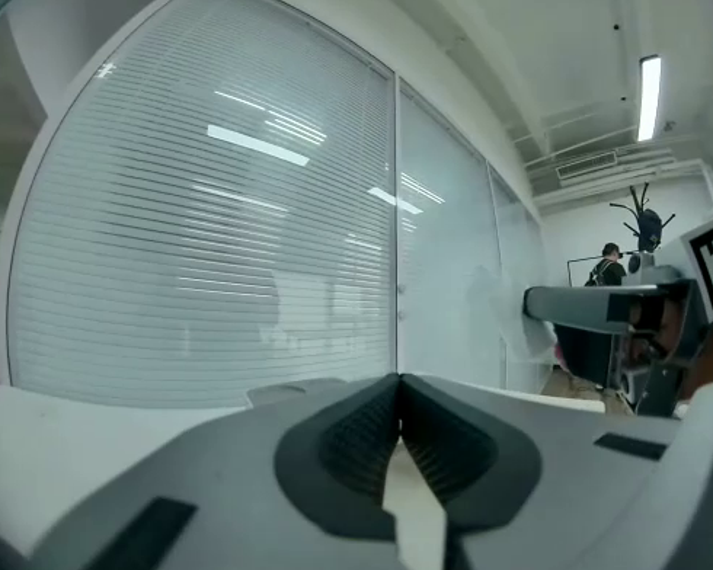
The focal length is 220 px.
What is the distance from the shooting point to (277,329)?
554mm

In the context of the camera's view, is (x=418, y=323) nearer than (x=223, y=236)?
No

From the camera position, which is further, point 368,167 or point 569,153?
point 569,153

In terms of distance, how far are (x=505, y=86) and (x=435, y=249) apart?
2.219 m

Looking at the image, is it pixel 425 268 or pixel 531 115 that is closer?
pixel 425 268

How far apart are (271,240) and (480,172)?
62.45 inches

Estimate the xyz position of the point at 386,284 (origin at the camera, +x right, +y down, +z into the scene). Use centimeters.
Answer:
(10.1, -0.2, 74.9)

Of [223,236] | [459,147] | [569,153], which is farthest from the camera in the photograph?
[569,153]

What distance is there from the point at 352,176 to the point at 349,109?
1.020 ft

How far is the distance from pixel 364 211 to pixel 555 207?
143.39 inches

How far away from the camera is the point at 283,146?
0.573 meters

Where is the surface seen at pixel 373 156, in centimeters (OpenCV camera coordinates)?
(5.3, -49.7, 76.4)

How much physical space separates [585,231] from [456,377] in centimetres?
327.8

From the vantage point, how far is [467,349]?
1.025 m

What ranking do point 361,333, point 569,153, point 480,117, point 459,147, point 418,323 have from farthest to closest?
1. point 569,153
2. point 480,117
3. point 459,147
4. point 418,323
5. point 361,333

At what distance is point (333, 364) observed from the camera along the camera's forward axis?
631mm

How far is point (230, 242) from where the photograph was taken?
0.500m

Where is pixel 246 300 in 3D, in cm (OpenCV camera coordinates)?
(-26.5, 3.9, 51.9)

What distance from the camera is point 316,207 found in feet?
2.060

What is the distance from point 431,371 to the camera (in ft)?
2.786

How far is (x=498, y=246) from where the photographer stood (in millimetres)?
1379

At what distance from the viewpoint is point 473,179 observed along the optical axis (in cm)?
126.8

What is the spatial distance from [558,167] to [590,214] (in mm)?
926
